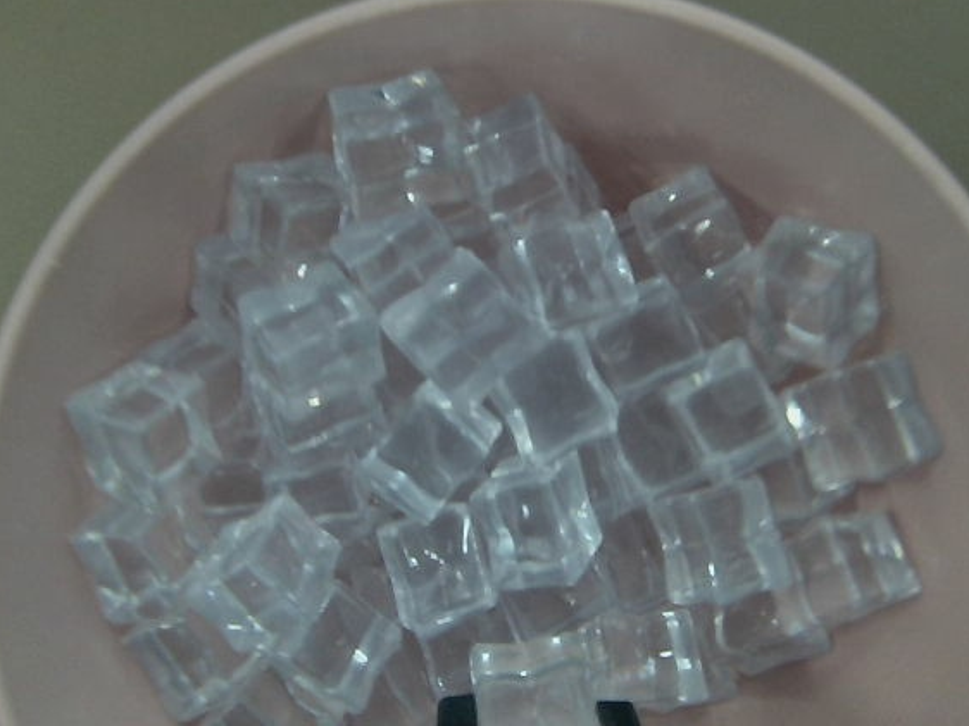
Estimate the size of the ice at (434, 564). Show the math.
True size: about 2.3 cm
Endpoints: (421, 523), (454, 623)
Size in pixels = sqrt((454 - 421)^2 + (623 - 523)^2) = 105 px
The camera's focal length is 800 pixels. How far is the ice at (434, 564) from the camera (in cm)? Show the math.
Distance from the camera = focal length * true size / size in pixels = 800 * 2.3 / 105 = 17.5 cm
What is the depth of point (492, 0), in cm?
15.3
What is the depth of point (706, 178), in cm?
17.9
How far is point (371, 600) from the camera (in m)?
0.179
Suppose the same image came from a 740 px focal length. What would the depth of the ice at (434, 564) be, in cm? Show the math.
Distance from the camera = focal length * true size / size in pixels = 740 * 2.3 / 105 = 16.2 cm
